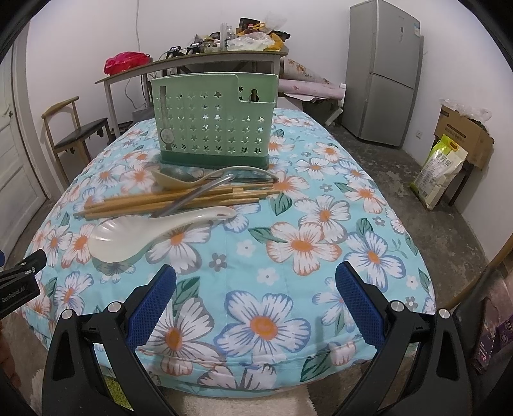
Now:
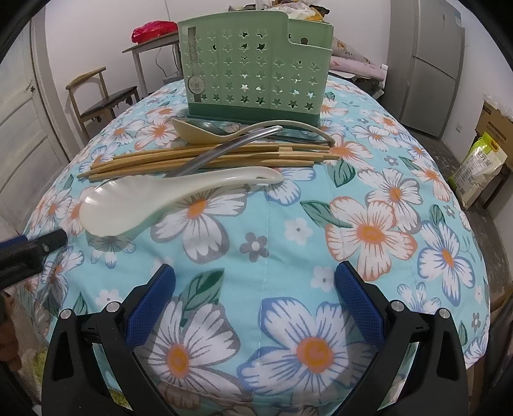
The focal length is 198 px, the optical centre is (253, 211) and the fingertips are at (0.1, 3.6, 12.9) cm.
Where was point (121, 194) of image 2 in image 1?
[118, 231]
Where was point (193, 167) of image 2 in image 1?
[172, 209]
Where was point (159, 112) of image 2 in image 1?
[137, 158]
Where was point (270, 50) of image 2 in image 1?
[224, 108]
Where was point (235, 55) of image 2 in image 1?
[197, 113]
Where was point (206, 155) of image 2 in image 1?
[180, 199]
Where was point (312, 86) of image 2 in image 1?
[259, 134]
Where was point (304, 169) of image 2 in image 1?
[252, 204]
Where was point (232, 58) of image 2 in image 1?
[195, 115]
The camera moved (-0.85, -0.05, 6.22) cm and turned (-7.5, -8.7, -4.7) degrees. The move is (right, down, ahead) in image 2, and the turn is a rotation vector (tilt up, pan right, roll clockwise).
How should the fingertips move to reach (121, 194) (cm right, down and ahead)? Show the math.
Match in image 1: (118, 231)
Lens distortion: too large to triangulate
Depth ≈ 14.1 cm
Right of the camera ≈ -11.4 cm
Down from the camera ≈ -1.4 cm
From the fingertips = (right, down, depth) - fingertips = (-11.4, -1.4, 14.1) - (0.1, 3.6, 12.9) = (-11.5, -5.0, 1.2) cm
Would the fingertips close on that exact spot? no
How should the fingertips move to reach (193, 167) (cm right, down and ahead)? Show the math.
Match in image 1: (172, 209)
Lens distortion: too large to triangulate
Depth ≈ 15.6 cm
Right of the camera ≈ -5.0 cm
Down from the camera ≈ -3.6 cm
From the fingertips = (right, down, depth) - fingertips = (-5.0, -3.6, 15.6) - (0.1, 3.6, 12.9) = (-5.1, -7.2, 2.7) cm
Would the fingertips close on that exact spot? no
